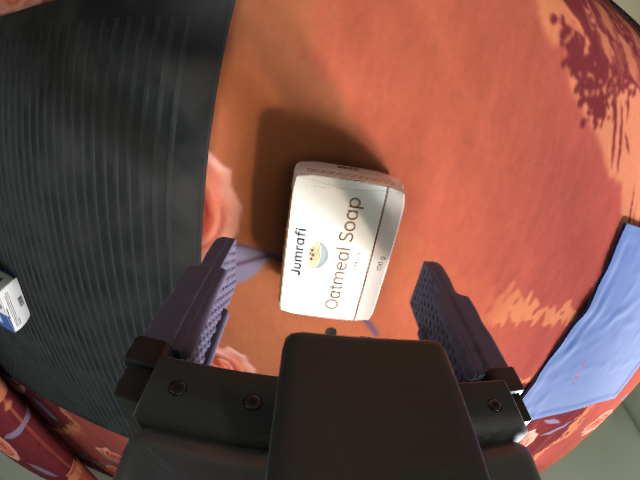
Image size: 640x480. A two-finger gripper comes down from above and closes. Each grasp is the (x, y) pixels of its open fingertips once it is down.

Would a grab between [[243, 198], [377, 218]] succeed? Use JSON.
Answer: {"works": false, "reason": "finger_hits_object"}

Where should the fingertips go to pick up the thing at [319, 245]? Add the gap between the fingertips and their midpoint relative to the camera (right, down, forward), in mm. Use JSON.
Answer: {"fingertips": [[269, 228], [396, 246]], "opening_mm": 82, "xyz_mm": [9, -1, 195]}

